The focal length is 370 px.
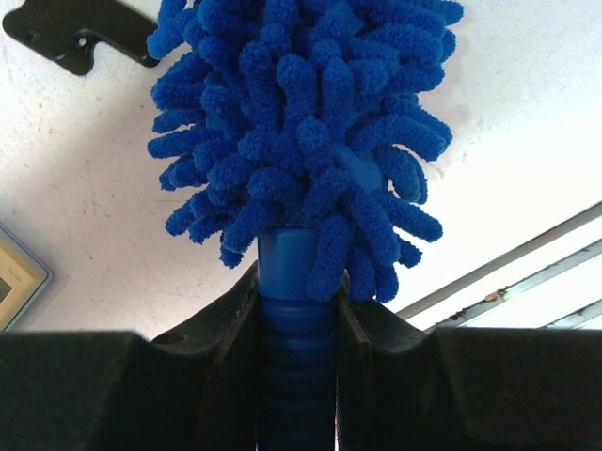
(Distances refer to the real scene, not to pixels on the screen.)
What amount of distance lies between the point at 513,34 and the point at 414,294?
13.3 cm

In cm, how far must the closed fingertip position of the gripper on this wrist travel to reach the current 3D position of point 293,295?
4.5

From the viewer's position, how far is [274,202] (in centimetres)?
10.2

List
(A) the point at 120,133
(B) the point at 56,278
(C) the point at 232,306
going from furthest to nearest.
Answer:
(B) the point at 56,278 > (A) the point at 120,133 > (C) the point at 232,306

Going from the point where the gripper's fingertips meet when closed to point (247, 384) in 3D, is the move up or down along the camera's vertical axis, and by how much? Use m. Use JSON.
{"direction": "down", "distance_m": 0.020}

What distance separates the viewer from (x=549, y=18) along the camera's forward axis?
160 mm

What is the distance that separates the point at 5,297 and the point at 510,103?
0.30m

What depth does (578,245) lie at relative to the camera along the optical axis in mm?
181

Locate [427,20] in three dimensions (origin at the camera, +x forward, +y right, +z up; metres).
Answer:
(0.099, 0.034, 0.056)

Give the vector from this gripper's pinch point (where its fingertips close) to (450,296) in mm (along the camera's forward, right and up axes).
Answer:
(47, 81, -20)

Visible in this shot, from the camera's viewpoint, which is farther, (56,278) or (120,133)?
(56,278)

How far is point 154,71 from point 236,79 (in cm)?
11.4

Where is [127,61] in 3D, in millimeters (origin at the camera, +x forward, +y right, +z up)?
(191, -91, 86)

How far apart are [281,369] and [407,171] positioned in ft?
0.22

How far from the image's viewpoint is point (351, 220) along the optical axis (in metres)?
0.10

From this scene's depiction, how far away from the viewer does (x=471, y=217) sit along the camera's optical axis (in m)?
0.18

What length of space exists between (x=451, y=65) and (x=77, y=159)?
0.20 meters

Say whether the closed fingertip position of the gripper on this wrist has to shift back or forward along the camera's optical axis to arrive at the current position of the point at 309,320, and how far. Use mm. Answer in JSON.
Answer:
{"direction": "back", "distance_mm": 46}

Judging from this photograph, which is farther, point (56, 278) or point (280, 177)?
point (56, 278)

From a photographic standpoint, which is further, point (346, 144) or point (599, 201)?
point (599, 201)

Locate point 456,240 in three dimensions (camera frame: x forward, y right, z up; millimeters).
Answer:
(189, 80, -8)

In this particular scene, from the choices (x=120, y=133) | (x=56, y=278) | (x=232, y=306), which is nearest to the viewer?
(x=232, y=306)

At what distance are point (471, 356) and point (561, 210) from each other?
182mm

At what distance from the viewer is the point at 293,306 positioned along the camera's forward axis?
10.4cm

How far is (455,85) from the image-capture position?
6.77 inches

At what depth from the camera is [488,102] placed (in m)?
0.17

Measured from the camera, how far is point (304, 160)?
98 millimetres
